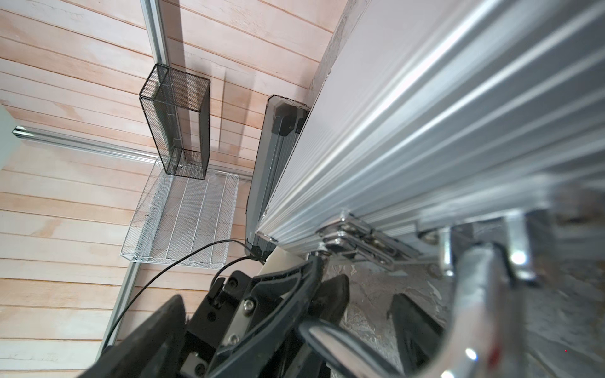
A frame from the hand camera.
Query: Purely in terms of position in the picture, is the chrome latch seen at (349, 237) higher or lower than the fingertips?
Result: In the picture, the chrome latch seen at (349, 237) appears higher than the fingertips.
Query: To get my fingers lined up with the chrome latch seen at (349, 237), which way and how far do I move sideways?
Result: About 2.2cm right.
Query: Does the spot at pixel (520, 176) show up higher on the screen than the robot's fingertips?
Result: Yes.
